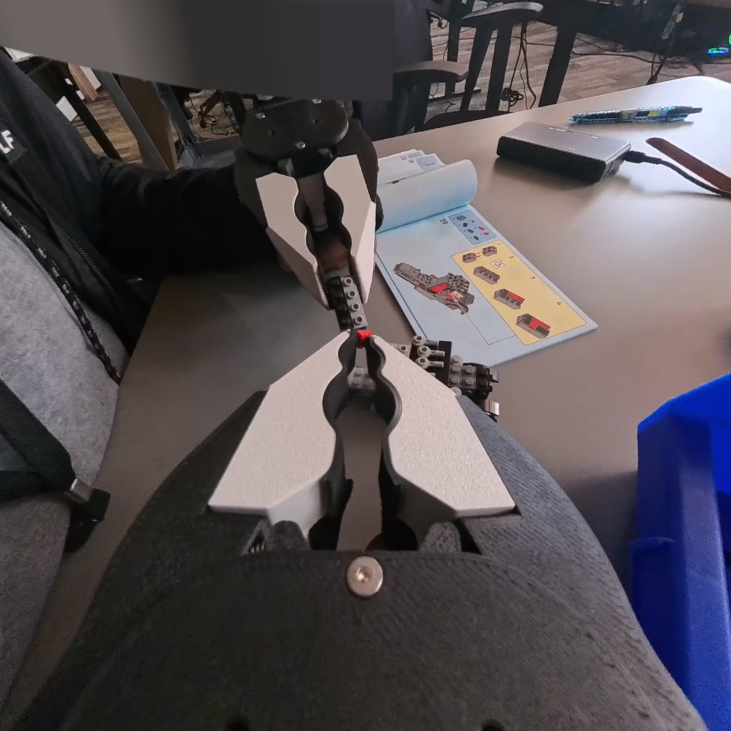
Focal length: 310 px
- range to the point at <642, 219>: 29.1 centimeters
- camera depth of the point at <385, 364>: 11.1 centimeters
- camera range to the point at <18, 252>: 19.1 centimeters
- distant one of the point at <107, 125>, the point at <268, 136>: The point at <107, 125>
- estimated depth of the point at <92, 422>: 22.0 centimeters
